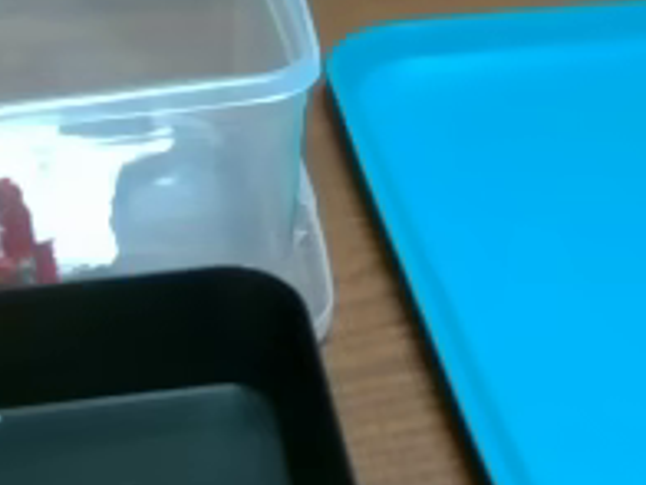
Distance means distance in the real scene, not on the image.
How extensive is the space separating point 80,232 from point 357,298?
106 millimetres

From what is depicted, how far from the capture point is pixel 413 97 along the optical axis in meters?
0.503

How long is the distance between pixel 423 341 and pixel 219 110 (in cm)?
11.7

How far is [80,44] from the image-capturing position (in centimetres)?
45.7

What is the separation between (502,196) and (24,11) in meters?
0.214

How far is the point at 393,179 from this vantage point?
1.465 ft

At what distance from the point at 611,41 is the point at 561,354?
0.243 m

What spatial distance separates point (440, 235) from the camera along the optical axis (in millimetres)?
415

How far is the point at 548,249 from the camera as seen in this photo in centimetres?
40.7

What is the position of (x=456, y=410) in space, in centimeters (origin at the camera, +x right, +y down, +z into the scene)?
(4.1, 5.1, 34.2)

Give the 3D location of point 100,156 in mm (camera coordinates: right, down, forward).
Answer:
(-65, -25, 308)

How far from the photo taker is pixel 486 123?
48.3 centimetres

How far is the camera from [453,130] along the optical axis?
477mm

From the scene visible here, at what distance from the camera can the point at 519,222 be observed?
42.1 cm

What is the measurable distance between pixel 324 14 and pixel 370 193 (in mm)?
204

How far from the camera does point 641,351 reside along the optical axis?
0.364m

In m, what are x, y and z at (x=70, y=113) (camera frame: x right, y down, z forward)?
(-0.072, -0.037, 0.299)
